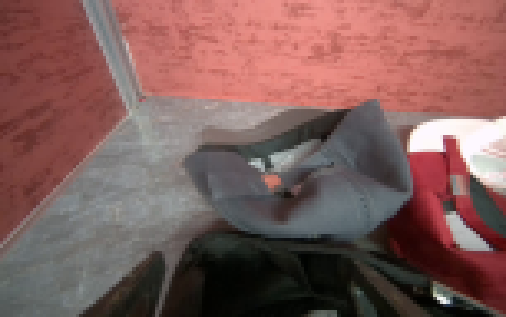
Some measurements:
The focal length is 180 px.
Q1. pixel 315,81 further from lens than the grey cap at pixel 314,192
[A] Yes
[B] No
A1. [A] Yes

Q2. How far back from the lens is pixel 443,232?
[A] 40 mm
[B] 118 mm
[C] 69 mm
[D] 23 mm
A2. [B] 118 mm

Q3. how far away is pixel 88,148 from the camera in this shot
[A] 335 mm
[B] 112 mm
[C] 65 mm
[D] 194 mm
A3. [A] 335 mm

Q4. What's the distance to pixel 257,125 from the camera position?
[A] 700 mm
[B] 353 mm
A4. [B] 353 mm

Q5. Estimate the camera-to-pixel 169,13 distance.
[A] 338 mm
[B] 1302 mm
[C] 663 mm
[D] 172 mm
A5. [A] 338 mm

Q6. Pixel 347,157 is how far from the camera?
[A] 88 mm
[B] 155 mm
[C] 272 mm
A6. [B] 155 mm

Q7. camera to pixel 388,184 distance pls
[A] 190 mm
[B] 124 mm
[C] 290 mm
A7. [B] 124 mm

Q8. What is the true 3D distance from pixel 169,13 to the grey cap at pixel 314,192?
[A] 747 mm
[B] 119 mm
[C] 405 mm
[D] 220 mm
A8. [C] 405 mm

